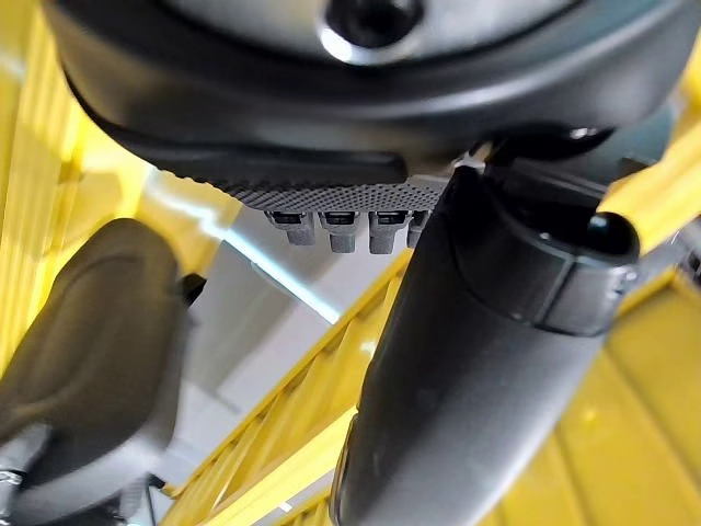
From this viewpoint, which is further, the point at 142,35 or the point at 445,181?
the point at 445,181

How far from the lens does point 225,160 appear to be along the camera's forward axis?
0.062 metres

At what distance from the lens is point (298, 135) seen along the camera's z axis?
5.3cm

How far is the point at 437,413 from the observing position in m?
0.071

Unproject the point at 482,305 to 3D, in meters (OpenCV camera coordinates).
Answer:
(0.021, 0.005, 0.061)

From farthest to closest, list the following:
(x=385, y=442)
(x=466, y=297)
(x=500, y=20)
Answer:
(x=385, y=442)
(x=466, y=297)
(x=500, y=20)

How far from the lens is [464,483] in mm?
78

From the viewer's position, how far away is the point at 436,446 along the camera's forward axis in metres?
0.075

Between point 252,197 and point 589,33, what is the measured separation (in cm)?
8.2

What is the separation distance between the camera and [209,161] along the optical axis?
62mm

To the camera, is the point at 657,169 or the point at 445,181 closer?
the point at 445,181

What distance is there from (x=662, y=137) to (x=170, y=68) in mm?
73

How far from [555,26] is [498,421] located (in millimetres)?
66

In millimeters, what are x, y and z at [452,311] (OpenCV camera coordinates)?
(16, 6, 64)

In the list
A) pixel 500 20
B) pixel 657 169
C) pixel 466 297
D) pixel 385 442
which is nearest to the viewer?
pixel 500 20

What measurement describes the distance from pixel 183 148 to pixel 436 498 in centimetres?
9.4

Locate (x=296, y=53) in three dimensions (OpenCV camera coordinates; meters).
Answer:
(-0.010, -0.030, 0.044)

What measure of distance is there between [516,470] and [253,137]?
8.7 centimetres

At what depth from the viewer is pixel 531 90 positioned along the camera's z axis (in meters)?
0.043

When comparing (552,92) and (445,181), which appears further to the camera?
(445,181)

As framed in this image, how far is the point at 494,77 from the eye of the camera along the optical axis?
43 mm

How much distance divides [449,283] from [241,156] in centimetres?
4.6

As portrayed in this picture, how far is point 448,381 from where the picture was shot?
68 mm
